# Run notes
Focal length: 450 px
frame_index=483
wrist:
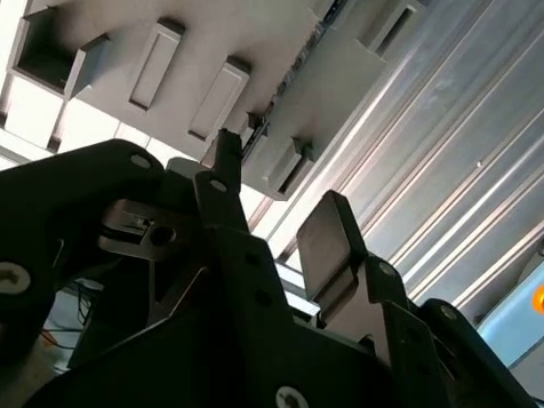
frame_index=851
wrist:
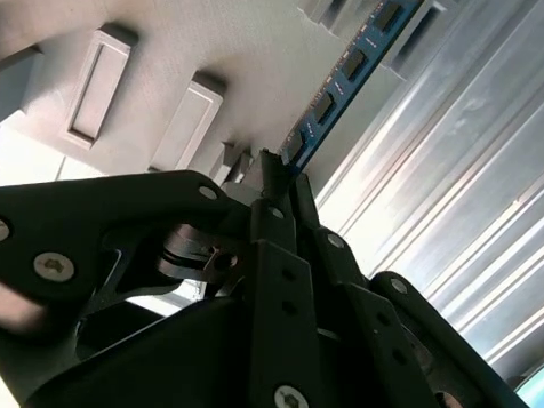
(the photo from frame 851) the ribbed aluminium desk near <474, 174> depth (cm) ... 25.9
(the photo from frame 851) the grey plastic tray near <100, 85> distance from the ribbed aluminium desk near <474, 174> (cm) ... 20.4
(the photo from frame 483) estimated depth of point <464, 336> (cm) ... 11.9
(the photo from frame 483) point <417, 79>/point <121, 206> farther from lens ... point <417, 79>
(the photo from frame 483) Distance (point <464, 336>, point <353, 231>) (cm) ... 4.3
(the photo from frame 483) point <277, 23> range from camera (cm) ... 27.9
